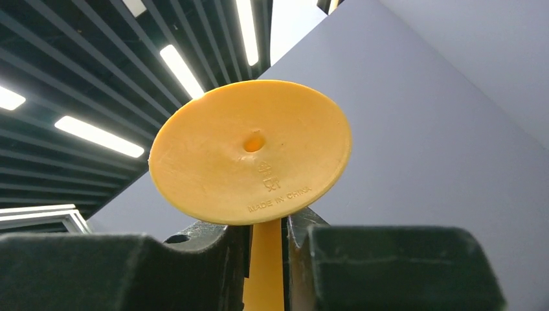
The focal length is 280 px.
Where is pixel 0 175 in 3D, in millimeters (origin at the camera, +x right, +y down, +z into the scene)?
(-2077, 157, 2074)

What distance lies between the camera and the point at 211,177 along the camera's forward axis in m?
0.094

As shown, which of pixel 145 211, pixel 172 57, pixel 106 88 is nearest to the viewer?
pixel 145 211

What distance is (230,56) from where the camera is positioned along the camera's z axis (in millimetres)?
2831

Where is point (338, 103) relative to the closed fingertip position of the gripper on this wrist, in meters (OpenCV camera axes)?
(0.162, -0.154, 0.600)

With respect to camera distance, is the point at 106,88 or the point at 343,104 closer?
the point at 343,104

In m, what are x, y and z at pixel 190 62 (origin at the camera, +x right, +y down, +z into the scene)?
(-0.791, -0.814, 2.490)

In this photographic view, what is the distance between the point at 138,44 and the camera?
1.984m

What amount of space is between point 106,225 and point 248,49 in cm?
247.3

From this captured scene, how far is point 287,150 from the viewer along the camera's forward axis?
0.329 feet

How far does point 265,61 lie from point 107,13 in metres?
1.972

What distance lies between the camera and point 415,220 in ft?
2.256

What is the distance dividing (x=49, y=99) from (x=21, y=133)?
0.346m

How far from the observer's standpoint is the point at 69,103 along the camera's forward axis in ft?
6.563

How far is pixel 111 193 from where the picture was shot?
3387mm

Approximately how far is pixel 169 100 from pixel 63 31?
1239 mm

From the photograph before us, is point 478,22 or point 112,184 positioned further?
point 112,184

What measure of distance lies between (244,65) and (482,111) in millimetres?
2731

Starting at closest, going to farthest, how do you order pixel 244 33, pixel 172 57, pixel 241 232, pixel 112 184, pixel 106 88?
pixel 241 232 < pixel 106 88 < pixel 172 57 < pixel 244 33 < pixel 112 184

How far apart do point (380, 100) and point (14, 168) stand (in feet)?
8.823

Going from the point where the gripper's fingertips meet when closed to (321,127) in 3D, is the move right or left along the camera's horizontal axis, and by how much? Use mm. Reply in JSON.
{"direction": "right", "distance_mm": 21}

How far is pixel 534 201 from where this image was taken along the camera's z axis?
67.3 centimetres

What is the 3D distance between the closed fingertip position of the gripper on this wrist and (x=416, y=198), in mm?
654

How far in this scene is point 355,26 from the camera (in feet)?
2.547

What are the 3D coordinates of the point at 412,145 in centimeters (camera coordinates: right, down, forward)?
(33.9, -2.2, 71.7)

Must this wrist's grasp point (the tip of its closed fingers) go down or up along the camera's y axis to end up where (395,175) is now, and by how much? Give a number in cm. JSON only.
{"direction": "down", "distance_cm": 3.6}

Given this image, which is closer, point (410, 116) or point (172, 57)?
point (410, 116)
